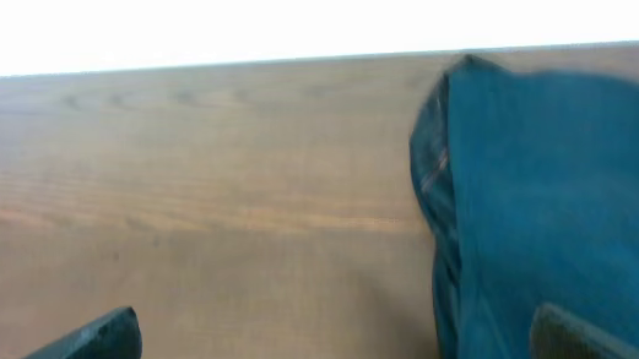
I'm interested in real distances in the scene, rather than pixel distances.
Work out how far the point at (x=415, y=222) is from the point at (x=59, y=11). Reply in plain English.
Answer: Measured in 3D, the distance from the point at (x=415, y=222) to the point at (x=59, y=11) is 25.2 inches.
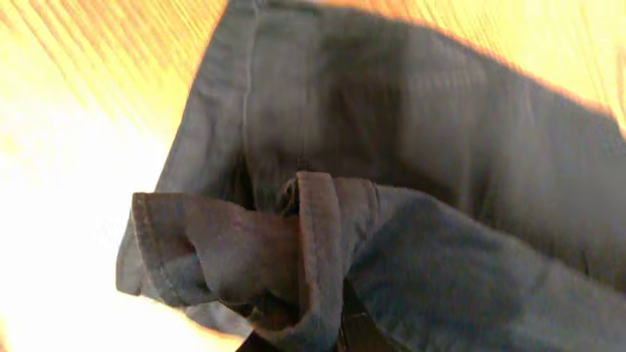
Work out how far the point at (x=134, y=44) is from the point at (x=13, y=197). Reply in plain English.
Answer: Measured in 3D, the distance from the point at (x=134, y=44) to the point at (x=13, y=197) is 4.2 inches.
